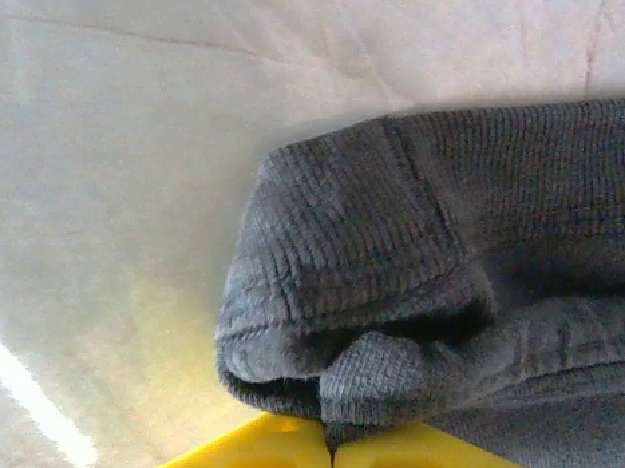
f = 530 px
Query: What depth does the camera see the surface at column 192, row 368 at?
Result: In camera coordinates, the surface at column 192, row 368 has a depth of 3.6 inches.
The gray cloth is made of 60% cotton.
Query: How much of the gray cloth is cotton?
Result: 60%
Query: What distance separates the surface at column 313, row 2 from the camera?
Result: The surface at column 313, row 2 has a depth from the camera of 2.7 inches.
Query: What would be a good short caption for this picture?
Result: Yellow gripper at folded gray fabric
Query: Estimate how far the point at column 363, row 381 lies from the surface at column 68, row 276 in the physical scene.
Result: As the crow flies, the surface at column 68, row 276 to the point at column 363, row 381 is 1.8 inches.
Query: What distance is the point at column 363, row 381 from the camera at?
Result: The point at column 363, row 381 lies at roughly 3.0 inches from the camera.
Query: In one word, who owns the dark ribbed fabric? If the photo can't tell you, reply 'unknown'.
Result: Unknown
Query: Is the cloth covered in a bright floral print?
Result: No, it is a plain dark gray with a ribbed texture.
